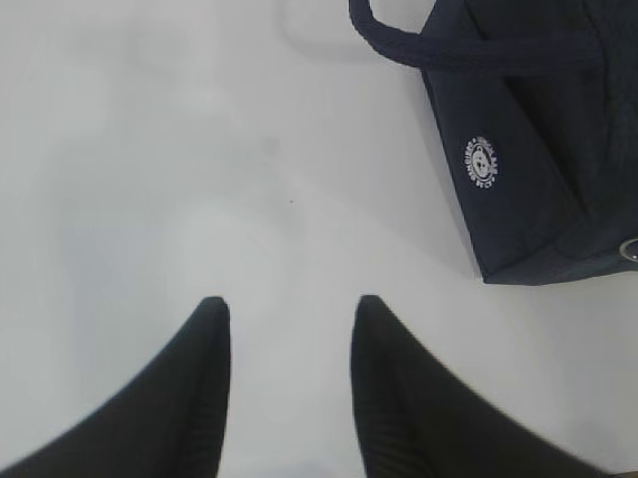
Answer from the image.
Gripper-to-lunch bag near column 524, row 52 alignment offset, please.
10.6 cm to the right, then 4.1 cm up.

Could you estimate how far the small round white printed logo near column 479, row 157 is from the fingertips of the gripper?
About 27.9 cm.

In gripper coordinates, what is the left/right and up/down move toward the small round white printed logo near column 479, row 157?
12.7 cm to the right, then 3.7 cm down.

